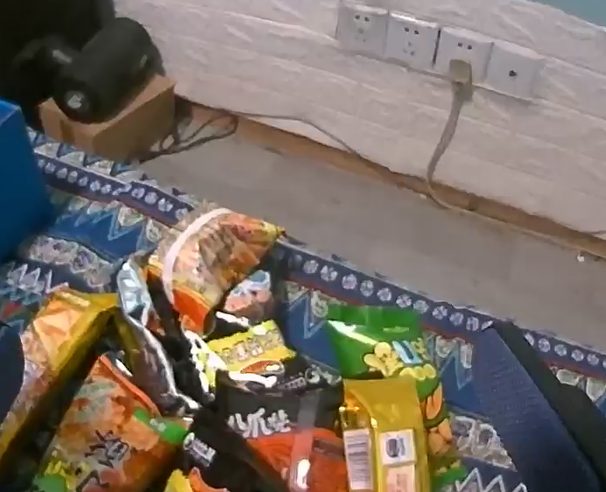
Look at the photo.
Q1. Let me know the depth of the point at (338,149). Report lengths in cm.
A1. 103.5

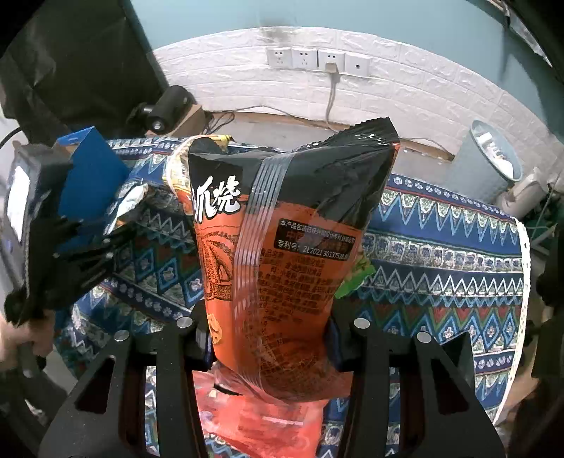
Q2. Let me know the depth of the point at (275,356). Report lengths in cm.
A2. 7.5

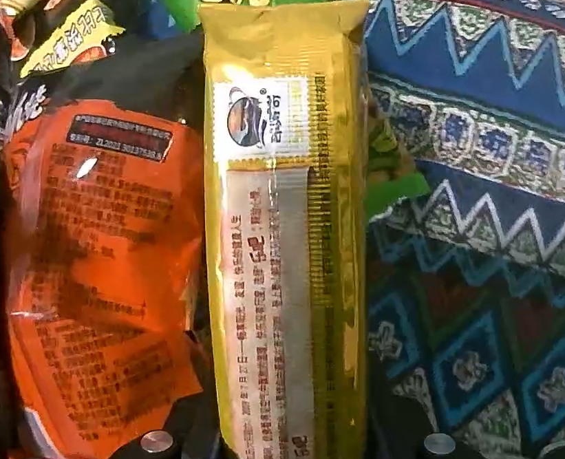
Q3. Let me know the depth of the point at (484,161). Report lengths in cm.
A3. 15.2

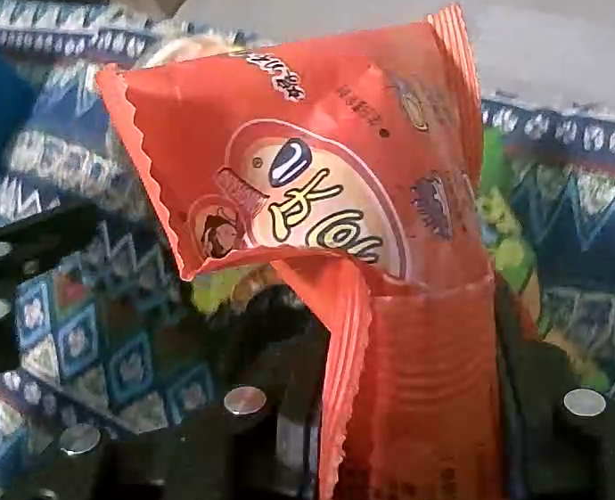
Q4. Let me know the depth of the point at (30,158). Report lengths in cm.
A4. 31.1

